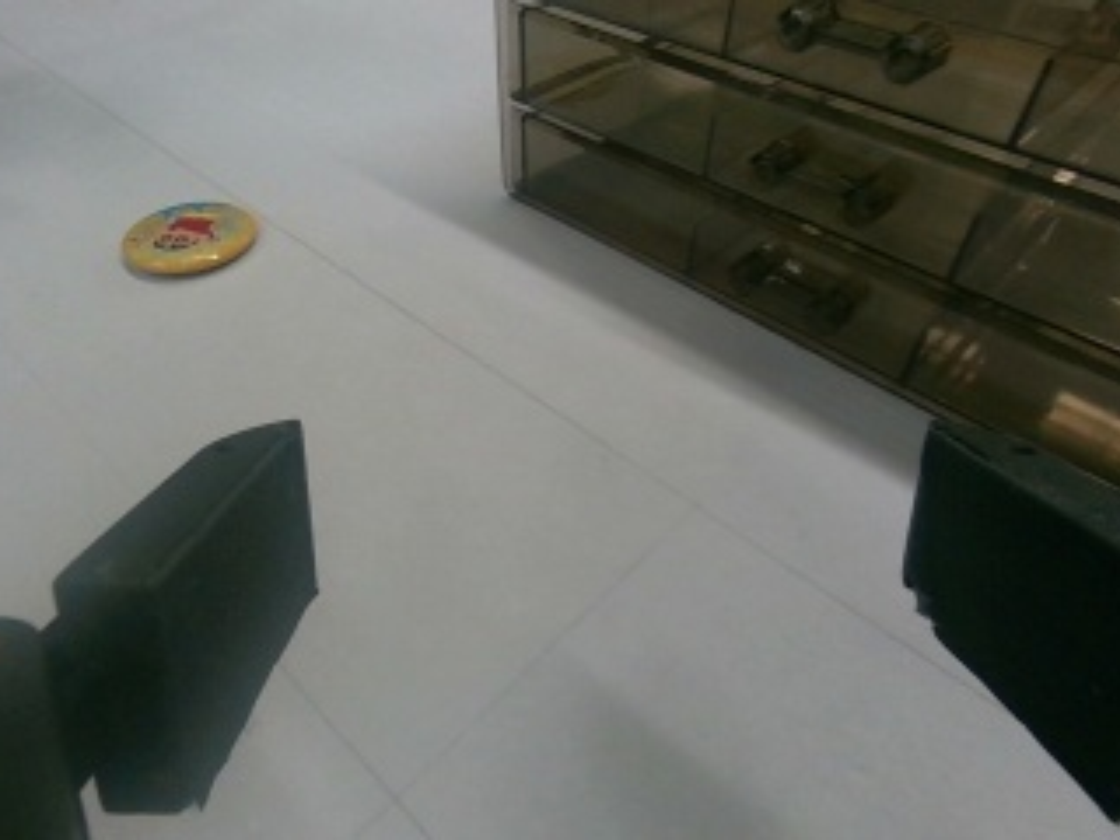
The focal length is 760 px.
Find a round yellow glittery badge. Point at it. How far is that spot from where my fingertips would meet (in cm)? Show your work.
Where the fingertips would meet: at (601, 463), depth ≈ 11.2 cm
Round yellow glittery badge: at (201, 236), depth ≈ 25.5 cm
Forward = object depth − fingertip depth = 25.5 − 11.2 = 14.3 cm
Right of the fingertips ≈ -12.3 cm
Down from the fingertips ≈ -6.8 cm
Total distance = √(forward² + right² + down²) = √(14.3² + (-12.3)² + (-6.8)²) = 20.1 cm
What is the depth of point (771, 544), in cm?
17.6
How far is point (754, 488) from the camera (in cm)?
18.7
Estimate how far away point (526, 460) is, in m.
0.194
